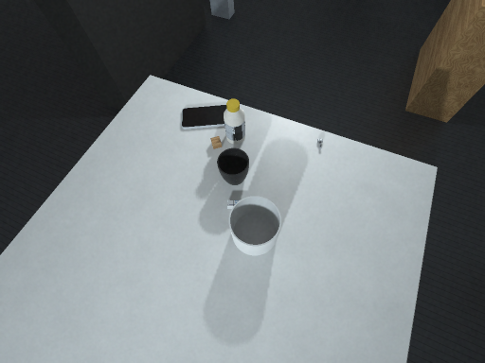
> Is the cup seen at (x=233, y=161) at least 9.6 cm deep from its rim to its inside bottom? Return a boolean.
False
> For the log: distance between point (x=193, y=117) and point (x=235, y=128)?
About 16.0 cm.
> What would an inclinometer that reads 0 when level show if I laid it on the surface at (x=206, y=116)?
About 0°.
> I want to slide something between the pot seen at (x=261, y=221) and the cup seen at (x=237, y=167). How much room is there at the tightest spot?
About 6.4 cm.
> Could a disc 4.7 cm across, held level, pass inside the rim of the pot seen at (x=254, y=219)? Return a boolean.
True
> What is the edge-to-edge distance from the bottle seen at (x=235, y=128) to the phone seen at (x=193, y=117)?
About 1.1 cm.
